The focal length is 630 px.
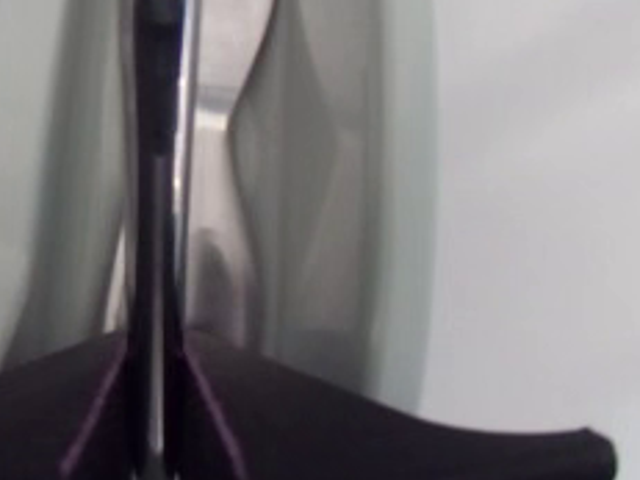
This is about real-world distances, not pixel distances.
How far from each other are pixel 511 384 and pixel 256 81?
3.91 inches

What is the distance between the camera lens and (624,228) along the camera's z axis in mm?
176

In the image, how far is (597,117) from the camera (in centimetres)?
17.8

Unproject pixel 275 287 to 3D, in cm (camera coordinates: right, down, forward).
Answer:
(-0.9, 1.0, 13.3)

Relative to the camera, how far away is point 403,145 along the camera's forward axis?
95 mm

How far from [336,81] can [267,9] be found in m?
0.040

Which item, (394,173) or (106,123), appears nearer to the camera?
(394,173)

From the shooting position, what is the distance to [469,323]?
0.507 feet

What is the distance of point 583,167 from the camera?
173 mm

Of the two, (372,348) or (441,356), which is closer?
(372,348)

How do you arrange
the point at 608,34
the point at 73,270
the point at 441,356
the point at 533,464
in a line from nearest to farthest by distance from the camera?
the point at 533,464 < the point at 73,270 < the point at 441,356 < the point at 608,34

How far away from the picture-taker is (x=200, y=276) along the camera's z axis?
0.129 m

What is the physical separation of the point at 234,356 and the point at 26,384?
0.027m

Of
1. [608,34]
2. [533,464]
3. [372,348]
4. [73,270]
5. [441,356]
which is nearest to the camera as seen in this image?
[533,464]

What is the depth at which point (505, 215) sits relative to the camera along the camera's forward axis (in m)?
0.161

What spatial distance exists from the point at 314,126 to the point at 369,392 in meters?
0.052

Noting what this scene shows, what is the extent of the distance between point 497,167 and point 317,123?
0.066m

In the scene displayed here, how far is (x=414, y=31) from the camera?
96 mm

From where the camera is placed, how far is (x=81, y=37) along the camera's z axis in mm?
119

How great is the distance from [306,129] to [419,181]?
0.115ft

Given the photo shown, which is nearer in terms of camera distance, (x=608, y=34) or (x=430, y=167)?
(x=430, y=167)

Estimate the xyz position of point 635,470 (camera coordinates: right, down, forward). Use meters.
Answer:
(0.102, 0.072, 0.170)

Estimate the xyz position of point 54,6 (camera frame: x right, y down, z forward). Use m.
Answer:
(-0.049, -0.044, 0.105)
